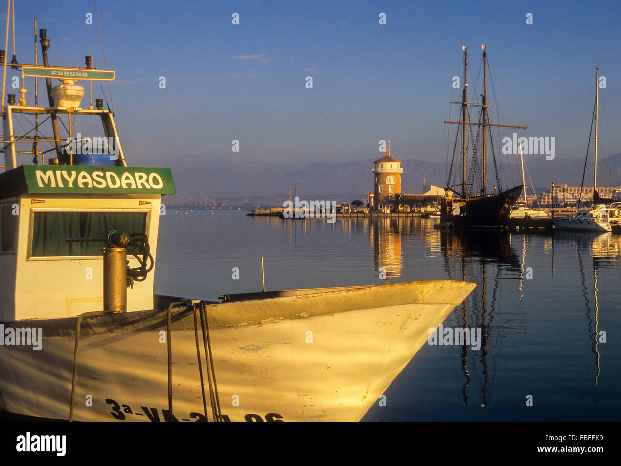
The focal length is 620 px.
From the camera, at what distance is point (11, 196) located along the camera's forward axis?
30.7ft

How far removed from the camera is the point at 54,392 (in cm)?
865

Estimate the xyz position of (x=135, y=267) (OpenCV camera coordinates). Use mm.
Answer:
(-2791, 560, 9841)

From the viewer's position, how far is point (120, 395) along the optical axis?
8.14 m

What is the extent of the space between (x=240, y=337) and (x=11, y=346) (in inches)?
151

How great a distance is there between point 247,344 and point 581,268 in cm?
3215

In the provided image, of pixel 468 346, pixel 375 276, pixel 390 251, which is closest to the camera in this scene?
pixel 468 346

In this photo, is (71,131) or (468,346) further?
(468,346)

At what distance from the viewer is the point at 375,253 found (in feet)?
167

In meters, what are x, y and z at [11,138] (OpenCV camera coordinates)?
(-5.41, -1.70, 11.14)

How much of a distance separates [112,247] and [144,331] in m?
1.30

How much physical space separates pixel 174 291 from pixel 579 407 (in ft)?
67.5

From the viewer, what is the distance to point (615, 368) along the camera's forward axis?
1365cm

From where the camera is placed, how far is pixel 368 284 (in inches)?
1158

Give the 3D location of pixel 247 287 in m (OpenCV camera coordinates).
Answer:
(-2.95, 2.57, 29.04)

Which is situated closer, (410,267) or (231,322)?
(231,322)

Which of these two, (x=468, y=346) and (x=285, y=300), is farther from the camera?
(x=468, y=346)

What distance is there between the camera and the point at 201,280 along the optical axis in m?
32.5

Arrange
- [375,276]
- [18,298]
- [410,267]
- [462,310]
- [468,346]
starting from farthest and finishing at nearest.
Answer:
[410,267] > [375,276] > [462,310] > [468,346] > [18,298]

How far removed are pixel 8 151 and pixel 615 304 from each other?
67.3 ft

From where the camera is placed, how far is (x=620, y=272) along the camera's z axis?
3271cm

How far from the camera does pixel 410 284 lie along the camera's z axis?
7306mm
